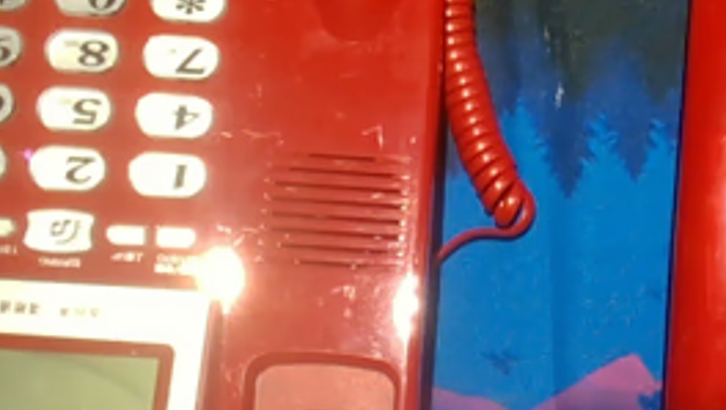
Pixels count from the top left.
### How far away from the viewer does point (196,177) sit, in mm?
394 mm.

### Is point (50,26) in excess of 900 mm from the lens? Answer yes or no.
No.

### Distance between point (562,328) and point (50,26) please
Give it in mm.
190 mm.

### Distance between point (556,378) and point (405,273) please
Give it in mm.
72 mm.

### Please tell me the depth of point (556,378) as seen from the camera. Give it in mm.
418 mm.

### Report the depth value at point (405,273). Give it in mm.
387 mm.

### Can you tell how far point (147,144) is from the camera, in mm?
398 mm.

